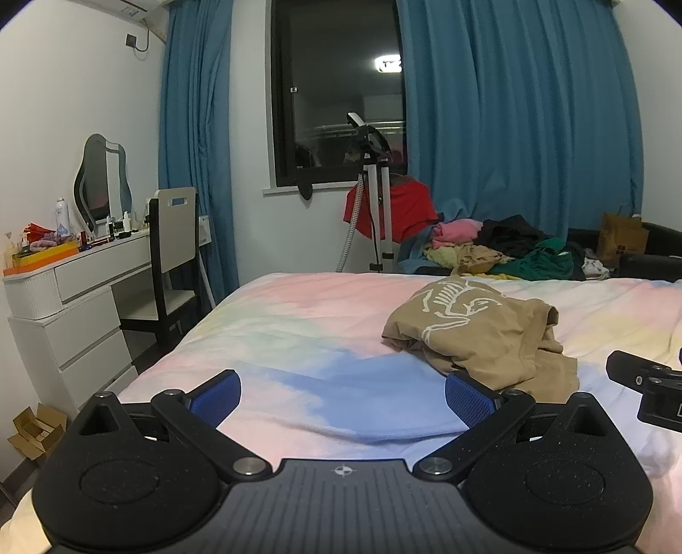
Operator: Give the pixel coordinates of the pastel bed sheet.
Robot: <298, 324>
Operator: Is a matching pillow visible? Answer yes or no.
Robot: No.
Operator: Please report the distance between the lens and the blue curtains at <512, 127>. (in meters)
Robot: Approx. 1.370 m.
